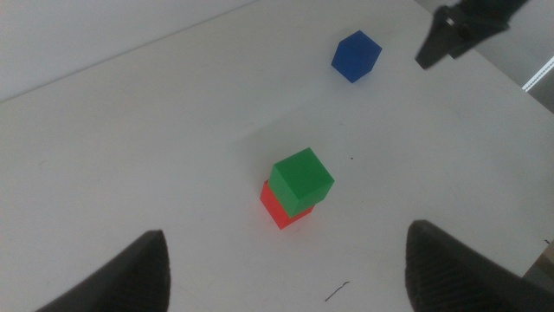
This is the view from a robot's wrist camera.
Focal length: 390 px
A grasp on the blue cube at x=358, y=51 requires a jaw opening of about 67 mm.
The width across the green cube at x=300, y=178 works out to 66 mm.
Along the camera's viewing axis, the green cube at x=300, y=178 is 429 mm out.
